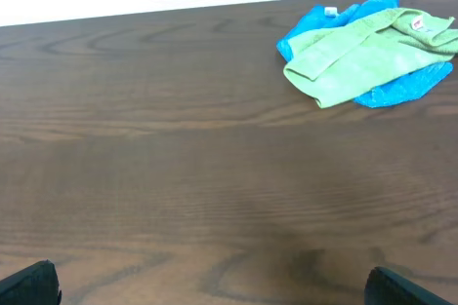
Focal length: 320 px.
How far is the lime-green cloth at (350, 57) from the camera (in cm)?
48.5
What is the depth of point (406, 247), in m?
0.32
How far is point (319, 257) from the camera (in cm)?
31.9
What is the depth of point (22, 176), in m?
0.42
